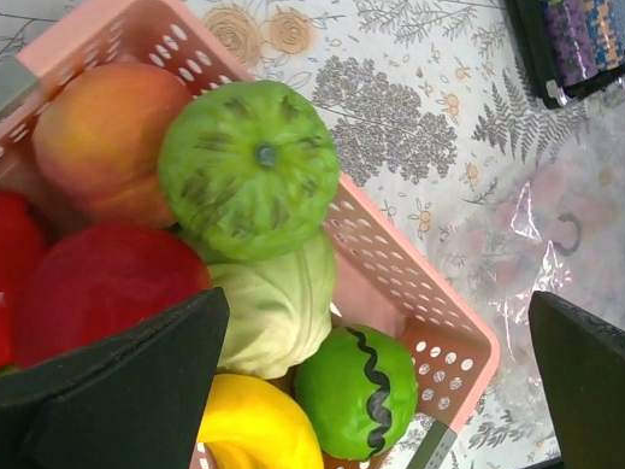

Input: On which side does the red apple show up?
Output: Left
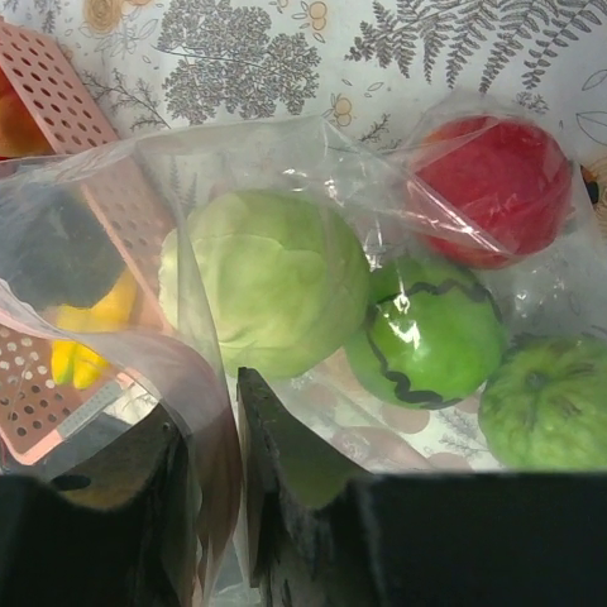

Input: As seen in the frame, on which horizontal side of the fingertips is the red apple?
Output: Right
